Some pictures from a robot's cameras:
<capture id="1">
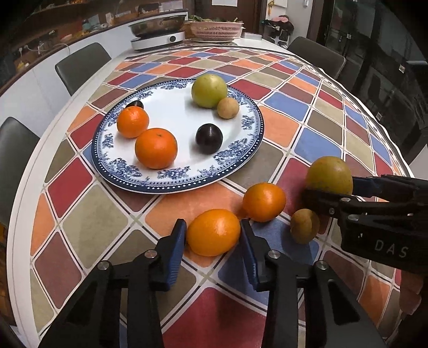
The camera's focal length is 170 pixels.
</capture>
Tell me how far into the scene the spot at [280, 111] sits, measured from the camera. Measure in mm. 221
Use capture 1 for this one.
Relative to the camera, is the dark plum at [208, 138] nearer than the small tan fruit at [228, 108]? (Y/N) Y
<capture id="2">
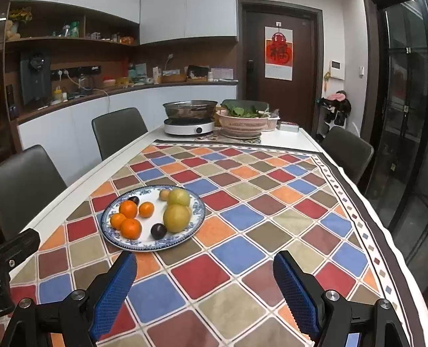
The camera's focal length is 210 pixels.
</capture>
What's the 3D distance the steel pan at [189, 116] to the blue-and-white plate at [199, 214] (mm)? 620
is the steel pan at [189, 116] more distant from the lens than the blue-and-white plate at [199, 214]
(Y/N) Y
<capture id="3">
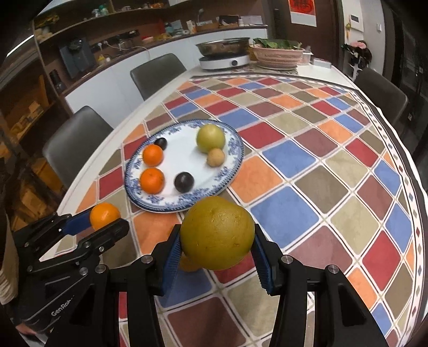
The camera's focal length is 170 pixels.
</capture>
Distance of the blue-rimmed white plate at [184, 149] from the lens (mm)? 301
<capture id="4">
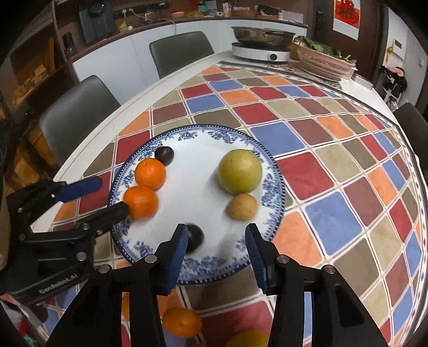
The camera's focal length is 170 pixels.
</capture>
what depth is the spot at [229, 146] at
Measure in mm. 226
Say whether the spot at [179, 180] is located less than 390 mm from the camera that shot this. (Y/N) Y
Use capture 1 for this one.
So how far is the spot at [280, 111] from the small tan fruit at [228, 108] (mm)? 95
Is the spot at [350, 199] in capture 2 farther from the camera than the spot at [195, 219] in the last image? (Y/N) Y
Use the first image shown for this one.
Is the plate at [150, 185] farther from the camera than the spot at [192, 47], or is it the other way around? spot at [192, 47]
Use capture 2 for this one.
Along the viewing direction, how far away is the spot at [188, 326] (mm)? 205
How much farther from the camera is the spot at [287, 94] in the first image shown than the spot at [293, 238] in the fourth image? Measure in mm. 102
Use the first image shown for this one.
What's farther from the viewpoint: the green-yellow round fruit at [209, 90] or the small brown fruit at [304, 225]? green-yellow round fruit
